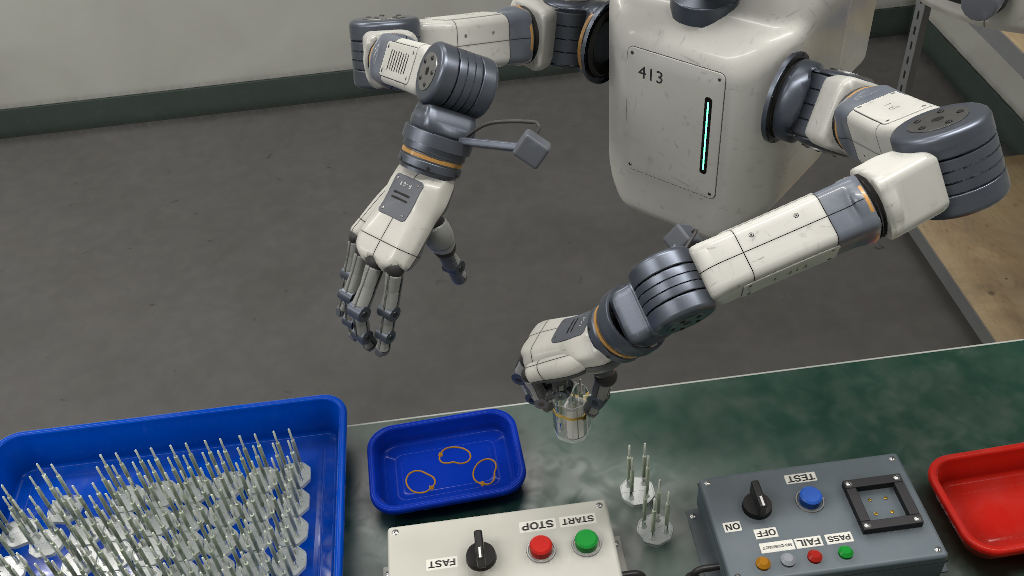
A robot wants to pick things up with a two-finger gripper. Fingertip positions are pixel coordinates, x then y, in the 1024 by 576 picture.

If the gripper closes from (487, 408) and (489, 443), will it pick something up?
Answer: No

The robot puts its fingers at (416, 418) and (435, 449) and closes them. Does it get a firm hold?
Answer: Yes

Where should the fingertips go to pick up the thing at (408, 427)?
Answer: [[442, 411], [445, 450]]

